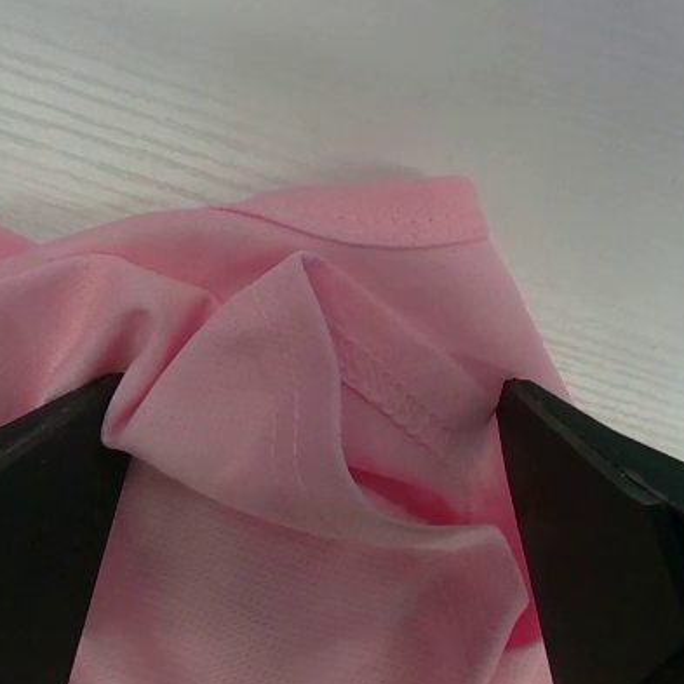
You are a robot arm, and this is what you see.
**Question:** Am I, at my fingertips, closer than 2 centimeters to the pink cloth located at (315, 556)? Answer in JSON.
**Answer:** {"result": false}

